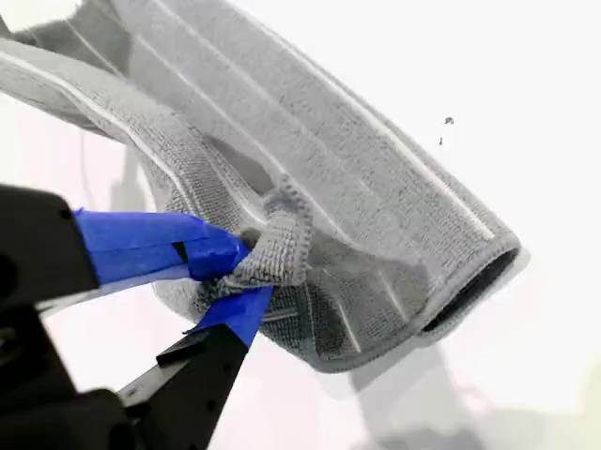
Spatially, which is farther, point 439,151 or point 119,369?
point 119,369

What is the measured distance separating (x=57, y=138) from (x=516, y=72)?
16.74 inches

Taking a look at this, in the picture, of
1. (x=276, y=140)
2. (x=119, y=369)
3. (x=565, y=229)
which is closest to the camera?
(x=565, y=229)

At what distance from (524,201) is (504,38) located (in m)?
0.064

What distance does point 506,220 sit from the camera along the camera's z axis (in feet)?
0.559

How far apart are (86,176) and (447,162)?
338 mm

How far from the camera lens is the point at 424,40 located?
18.9cm

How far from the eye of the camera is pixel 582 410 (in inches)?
6.07

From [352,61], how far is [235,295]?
0.146 meters

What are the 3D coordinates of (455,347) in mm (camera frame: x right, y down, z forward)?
(65, 52, 180)

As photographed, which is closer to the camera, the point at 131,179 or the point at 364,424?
the point at 364,424

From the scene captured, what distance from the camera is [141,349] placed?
313 millimetres

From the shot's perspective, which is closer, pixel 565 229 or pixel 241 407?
pixel 565 229

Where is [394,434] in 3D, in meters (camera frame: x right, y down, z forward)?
(0.042, 0.096, 0.196)

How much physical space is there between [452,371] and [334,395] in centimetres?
6.2

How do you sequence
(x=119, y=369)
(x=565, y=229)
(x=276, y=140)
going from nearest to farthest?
(x=565, y=229), (x=276, y=140), (x=119, y=369)

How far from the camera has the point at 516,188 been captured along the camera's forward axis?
0.552 feet

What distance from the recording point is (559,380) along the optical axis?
159 millimetres

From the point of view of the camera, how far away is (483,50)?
0.174 meters

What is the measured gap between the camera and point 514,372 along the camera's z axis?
16.8 centimetres

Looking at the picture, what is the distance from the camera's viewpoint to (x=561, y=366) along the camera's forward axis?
6.23 inches

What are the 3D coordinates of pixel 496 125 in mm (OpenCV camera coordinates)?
(78, -40, 172)

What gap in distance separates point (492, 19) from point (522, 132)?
4.7 centimetres
